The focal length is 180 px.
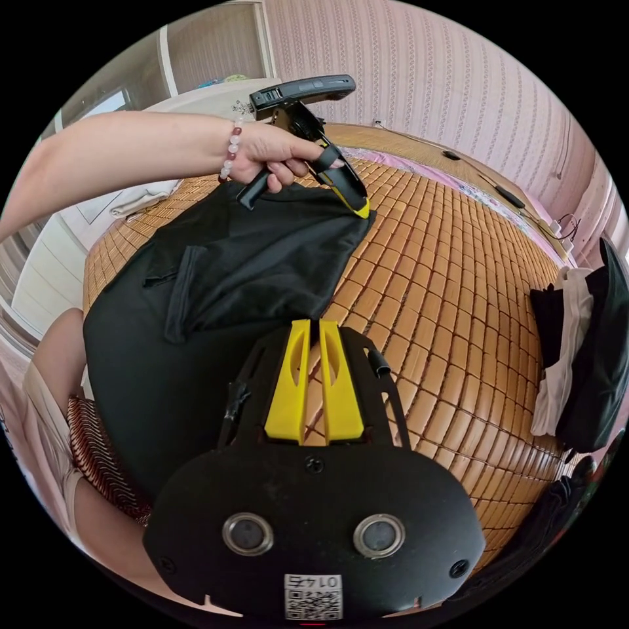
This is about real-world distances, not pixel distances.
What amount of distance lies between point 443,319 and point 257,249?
256 mm

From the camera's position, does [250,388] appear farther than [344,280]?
No

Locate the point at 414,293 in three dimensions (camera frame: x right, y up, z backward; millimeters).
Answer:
(120, 30, -196)

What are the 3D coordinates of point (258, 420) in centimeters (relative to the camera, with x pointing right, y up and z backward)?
(-2.0, -3.7, -6.1)

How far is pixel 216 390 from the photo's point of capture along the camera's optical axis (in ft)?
0.503

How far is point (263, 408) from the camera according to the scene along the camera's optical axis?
0.214 ft

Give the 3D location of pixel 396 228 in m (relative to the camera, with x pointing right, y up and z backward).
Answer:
(0.133, 0.143, -0.252)

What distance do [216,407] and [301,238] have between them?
9.13 inches

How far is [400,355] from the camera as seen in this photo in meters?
0.164

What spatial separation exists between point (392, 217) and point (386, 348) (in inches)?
9.03

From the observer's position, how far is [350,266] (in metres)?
0.221

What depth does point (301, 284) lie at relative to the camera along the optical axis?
0.688ft

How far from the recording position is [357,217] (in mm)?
258

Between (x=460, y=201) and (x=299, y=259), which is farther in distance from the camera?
(x=460, y=201)

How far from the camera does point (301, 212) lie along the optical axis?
0.918ft

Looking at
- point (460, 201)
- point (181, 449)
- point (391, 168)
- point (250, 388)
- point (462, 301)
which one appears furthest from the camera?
point (391, 168)

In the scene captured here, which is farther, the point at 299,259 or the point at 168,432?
the point at 299,259

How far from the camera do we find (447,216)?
0.886ft

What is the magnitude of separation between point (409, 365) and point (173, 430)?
24.7cm

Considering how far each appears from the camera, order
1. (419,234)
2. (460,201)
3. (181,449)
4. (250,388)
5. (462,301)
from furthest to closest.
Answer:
1. (460,201)
2. (419,234)
3. (462,301)
4. (181,449)
5. (250,388)

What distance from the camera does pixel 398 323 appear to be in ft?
0.591

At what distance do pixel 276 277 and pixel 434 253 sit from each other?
22.9 cm

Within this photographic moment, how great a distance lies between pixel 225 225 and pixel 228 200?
96 millimetres
